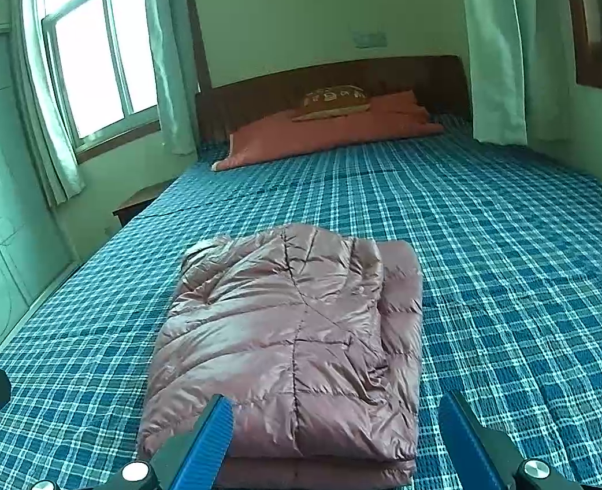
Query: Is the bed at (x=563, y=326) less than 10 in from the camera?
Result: No.
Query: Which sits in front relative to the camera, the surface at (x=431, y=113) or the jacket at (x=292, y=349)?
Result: The jacket at (x=292, y=349).
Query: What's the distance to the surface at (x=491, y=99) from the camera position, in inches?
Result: 35.3 in.
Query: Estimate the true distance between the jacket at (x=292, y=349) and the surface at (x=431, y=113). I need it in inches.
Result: 76.5 in.
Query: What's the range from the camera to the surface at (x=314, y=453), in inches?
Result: 9.2 in.
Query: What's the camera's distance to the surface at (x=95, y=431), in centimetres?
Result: 34.9 cm.
